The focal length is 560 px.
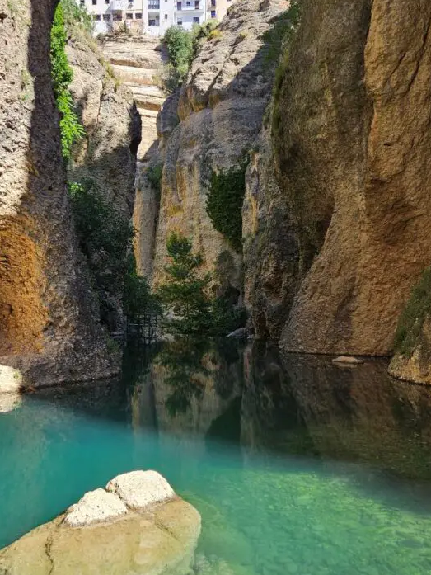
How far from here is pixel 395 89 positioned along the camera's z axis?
12970mm

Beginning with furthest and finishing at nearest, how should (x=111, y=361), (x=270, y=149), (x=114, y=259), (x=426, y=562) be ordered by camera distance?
(x=270, y=149) > (x=114, y=259) > (x=111, y=361) > (x=426, y=562)

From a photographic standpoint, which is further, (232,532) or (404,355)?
(404,355)

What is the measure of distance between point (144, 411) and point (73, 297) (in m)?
3.80

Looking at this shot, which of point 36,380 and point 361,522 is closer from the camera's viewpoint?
point 361,522

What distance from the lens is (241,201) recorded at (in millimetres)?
30145

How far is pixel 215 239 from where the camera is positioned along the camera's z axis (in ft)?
104

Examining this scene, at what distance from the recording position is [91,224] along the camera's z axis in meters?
17.0

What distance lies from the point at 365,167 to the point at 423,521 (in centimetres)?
1124

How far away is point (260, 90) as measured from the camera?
32.2 m

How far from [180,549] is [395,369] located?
8.25m

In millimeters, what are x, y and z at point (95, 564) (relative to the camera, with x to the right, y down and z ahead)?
(-813, 1869, 3666)

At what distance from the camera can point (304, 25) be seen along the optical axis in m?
16.4

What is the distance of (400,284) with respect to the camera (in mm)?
14491

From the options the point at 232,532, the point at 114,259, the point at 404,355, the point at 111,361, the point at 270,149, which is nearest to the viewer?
the point at 232,532

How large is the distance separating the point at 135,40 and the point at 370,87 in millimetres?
41595

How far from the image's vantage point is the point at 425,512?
14.5 ft

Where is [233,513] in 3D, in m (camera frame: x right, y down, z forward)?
(0.16, 1.93, 4.68)

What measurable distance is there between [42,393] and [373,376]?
268 inches

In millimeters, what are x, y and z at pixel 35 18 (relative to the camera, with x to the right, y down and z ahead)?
(-3981, -5922, 12959)

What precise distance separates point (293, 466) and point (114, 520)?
2251 millimetres

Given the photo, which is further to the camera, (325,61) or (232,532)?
(325,61)

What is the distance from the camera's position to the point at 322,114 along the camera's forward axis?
51.2ft
